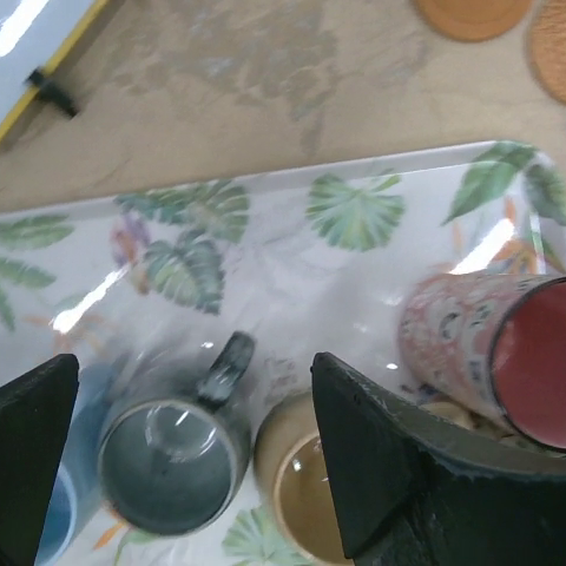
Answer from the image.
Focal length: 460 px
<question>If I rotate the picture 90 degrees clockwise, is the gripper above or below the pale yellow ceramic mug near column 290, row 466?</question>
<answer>above</answer>
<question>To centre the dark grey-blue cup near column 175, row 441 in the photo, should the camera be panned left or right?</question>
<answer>left</answer>
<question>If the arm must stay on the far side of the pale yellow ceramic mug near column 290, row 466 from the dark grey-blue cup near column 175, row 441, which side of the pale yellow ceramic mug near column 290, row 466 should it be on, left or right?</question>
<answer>right</answer>
